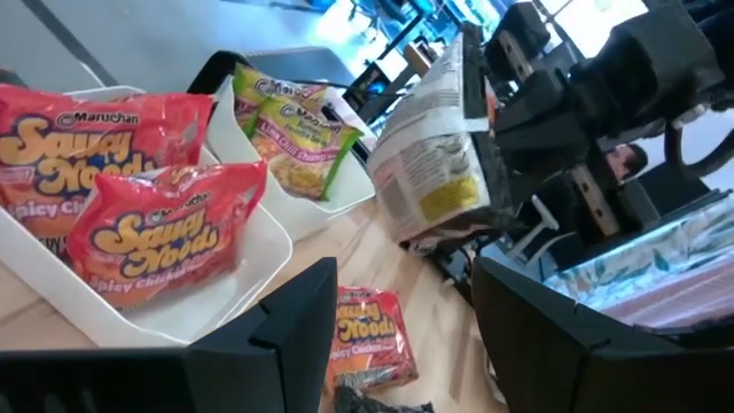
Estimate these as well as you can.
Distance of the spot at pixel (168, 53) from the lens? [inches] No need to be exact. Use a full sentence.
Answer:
From the lens, the spot at pixel (168, 53) is about 73 in away.
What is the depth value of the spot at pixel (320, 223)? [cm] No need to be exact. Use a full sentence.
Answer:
In this image, the depth of the spot at pixel (320, 223) is roughly 44 cm.
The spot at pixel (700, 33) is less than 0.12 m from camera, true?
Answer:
no
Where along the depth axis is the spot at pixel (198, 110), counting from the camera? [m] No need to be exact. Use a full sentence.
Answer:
The spot at pixel (198, 110) lies at roughly 0.31 m from the camera.
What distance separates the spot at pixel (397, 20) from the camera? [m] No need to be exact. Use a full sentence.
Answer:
The range from the camera to the spot at pixel (397, 20) is 4.48 m.
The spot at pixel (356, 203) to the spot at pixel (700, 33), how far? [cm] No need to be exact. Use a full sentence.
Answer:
The actual distance between the spot at pixel (356, 203) and the spot at pixel (700, 33) is close to 34 cm.
